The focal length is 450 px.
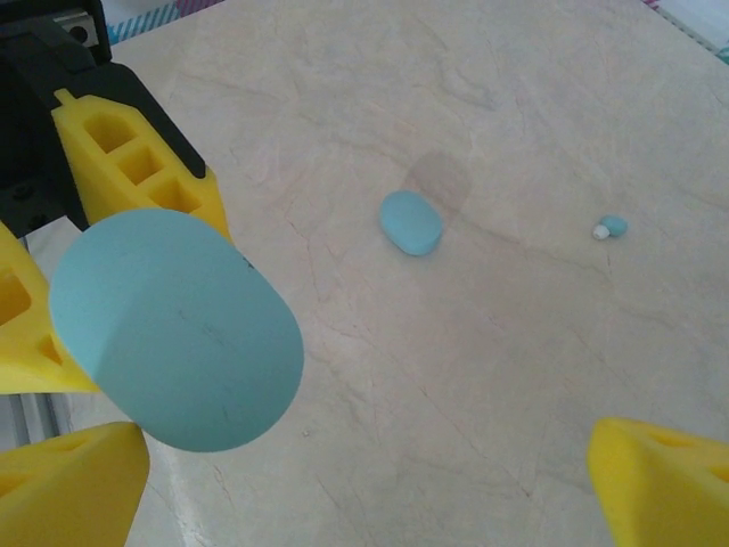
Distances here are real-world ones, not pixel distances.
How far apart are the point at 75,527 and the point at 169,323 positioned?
0.037 metres

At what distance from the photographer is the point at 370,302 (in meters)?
0.374

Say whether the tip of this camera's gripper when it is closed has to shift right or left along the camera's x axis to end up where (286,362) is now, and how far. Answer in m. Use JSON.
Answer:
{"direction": "left", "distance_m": 0.018}

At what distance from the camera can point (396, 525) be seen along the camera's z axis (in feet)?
0.996

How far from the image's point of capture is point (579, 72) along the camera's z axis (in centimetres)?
46.8

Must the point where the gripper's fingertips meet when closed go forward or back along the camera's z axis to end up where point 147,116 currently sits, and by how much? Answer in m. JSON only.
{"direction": "forward", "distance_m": 0.030}

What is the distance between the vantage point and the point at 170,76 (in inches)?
19.89

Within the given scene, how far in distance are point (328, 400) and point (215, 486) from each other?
0.100m

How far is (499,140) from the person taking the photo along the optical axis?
17.19 inches

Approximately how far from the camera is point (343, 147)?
44.5cm

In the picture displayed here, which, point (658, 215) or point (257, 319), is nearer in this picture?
point (257, 319)

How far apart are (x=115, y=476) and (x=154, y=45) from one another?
1.910 ft

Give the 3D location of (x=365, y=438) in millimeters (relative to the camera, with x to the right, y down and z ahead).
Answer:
(4, 120, 329)

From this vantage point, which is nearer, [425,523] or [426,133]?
[425,523]

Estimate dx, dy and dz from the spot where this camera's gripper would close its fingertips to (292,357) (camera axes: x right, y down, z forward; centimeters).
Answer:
(-1.6, -1.7, 0.7)

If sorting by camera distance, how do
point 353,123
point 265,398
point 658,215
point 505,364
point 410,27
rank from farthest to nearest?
point 410,27 → point 353,123 → point 658,215 → point 505,364 → point 265,398

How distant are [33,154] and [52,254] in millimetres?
339

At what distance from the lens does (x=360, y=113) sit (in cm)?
46.3

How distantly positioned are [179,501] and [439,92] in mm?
439

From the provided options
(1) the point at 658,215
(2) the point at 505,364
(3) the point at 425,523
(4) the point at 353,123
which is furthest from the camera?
(4) the point at 353,123

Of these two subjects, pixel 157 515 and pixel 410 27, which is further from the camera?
pixel 410 27

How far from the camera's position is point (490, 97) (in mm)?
460

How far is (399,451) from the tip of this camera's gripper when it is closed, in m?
0.250

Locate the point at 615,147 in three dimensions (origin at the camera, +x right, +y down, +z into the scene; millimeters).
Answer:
(245, -122, 424)

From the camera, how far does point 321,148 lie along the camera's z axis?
0.446 m

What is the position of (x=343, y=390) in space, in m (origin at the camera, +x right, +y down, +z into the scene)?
(-0.012, 0.089, 0.345)

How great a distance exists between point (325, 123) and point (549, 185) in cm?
22.8
